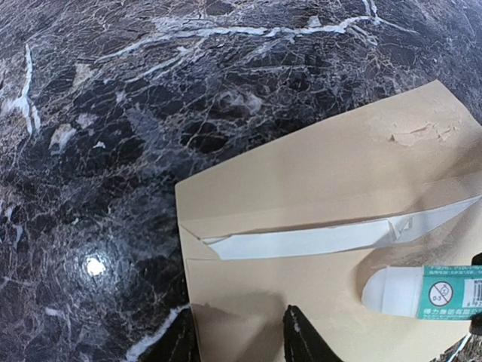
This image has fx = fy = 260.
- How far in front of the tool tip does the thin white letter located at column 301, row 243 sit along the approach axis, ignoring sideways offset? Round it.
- About 2 centimeters along the axis.
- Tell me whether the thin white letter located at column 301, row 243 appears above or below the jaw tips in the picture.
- In the picture, the thin white letter located at column 301, row 243 is above the jaw tips.
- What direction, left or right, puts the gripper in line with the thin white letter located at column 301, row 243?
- Easy: right.
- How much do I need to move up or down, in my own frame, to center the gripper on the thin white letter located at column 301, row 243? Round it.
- Estimate: 2 centimeters up.
